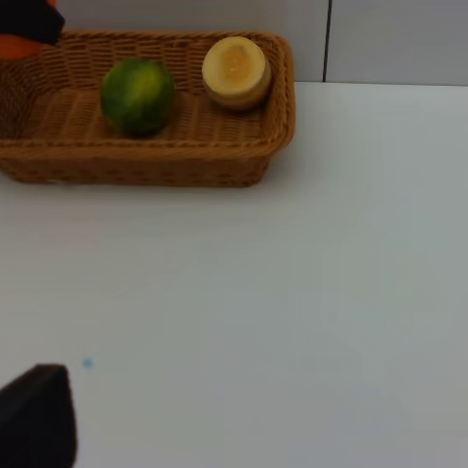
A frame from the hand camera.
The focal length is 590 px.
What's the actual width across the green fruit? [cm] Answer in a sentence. The physical width of the green fruit comes out to 6.7 cm.
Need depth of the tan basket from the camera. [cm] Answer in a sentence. Seen from the camera, the tan basket lies at a depth of 57.9 cm.
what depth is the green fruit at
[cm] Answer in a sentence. The picture puts the green fruit at a depth of 53.7 cm.
